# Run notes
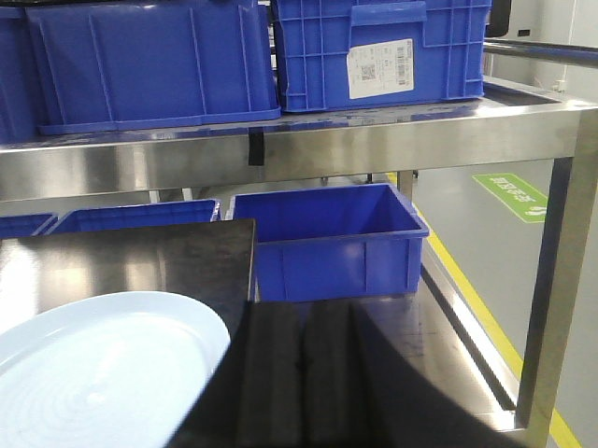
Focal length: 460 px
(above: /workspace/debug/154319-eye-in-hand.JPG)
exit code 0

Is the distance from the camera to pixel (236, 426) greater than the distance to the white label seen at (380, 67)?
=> No
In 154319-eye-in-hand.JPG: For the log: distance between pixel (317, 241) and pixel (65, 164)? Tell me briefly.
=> Roughly 617 mm in a straight line.
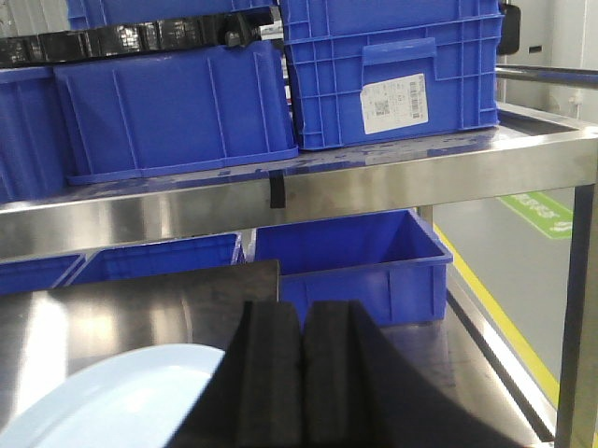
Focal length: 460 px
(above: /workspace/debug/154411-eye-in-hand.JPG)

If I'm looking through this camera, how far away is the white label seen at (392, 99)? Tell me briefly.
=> Somewhere near 707 mm.
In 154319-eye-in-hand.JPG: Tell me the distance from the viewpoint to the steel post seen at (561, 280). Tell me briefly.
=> Maybe 626 mm.
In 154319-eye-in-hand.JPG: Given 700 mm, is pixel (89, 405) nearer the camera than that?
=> Yes
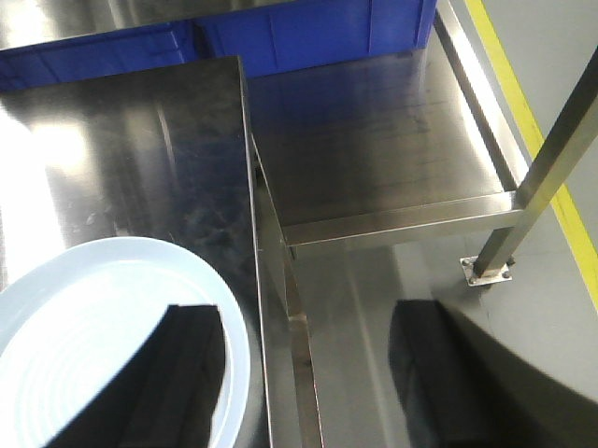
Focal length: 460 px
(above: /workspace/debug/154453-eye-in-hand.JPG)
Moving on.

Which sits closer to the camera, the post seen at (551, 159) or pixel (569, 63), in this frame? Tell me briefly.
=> The post seen at (551, 159) is closer.
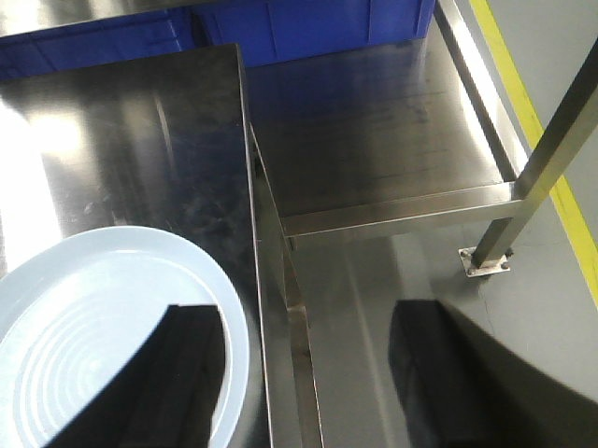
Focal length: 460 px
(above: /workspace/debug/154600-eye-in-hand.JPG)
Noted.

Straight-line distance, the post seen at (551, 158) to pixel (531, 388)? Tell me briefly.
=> Straight line: 664 mm.
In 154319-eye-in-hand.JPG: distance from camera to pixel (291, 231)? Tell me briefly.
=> Approximately 1380 mm.
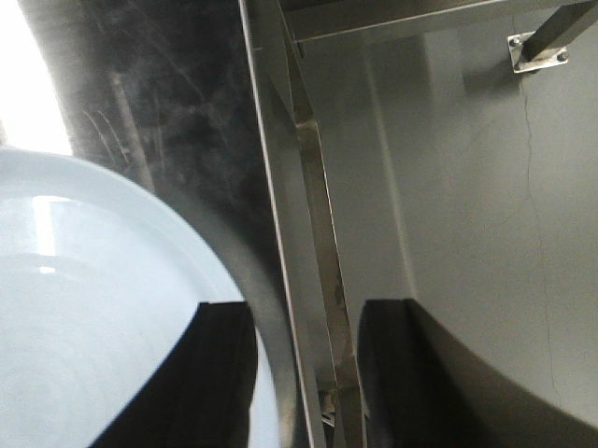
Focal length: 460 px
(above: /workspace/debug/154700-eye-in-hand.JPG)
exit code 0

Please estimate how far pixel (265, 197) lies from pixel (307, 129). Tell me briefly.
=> 633 mm
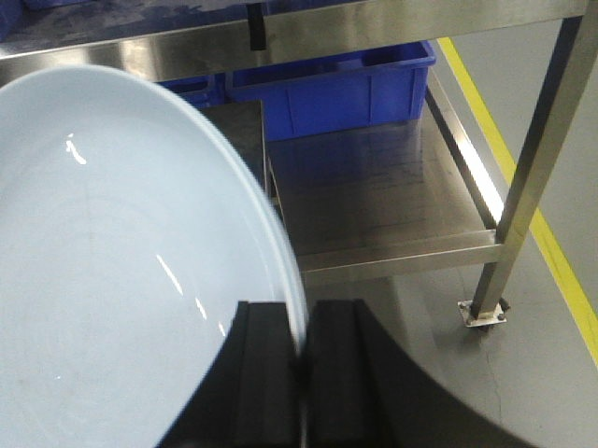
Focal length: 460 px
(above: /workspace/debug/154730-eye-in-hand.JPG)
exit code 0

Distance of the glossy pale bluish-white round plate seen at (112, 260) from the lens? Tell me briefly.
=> Roughly 165 mm from the viewpoint.
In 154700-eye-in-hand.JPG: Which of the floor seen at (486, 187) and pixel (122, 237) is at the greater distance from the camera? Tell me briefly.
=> Probably the floor seen at (486, 187).
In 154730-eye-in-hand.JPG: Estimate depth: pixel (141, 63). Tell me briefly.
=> Approximately 539 mm.
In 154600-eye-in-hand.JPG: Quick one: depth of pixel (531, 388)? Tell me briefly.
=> Roughly 78 mm from the viewpoint.
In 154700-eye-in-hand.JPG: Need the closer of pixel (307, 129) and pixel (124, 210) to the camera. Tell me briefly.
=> That's pixel (124, 210).
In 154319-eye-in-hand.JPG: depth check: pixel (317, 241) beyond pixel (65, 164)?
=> Yes
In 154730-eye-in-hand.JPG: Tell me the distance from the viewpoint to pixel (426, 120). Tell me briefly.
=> Close to 1167 mm.
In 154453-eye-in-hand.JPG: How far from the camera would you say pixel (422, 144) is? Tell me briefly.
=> Estimated at 859 mm.
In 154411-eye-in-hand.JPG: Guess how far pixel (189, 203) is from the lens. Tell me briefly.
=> I'd estimate 543 mm.
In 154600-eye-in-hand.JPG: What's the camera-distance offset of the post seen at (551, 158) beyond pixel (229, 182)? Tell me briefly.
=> Close to 315 mm.
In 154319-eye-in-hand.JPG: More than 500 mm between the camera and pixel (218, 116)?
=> Yes
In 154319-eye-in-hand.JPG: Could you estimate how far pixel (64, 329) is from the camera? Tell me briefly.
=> Around 353 mm.
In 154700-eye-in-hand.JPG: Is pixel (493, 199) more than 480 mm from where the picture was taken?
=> Yes
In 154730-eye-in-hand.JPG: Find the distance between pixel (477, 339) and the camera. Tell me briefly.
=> 1152 mm from the camera.
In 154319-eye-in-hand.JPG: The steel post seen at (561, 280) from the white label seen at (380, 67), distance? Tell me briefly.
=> My estimate is 387 mm.
